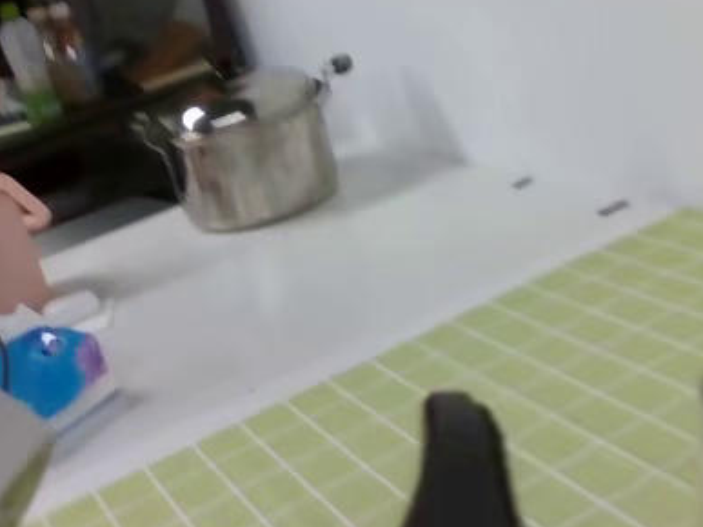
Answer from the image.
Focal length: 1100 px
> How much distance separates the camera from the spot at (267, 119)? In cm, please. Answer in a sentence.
Measured from the camera, the spot at (267, 119) is 129.0 centimeters away.
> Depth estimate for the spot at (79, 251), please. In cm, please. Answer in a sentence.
The depth of the spot at (79, 251) is 137.7 centimeters.
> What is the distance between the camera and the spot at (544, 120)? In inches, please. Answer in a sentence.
The camera sees the spot at (544, 120) at a depth of 47.1 inches.
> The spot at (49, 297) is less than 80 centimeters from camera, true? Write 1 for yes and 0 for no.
0
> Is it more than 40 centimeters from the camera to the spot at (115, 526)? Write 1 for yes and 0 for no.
1
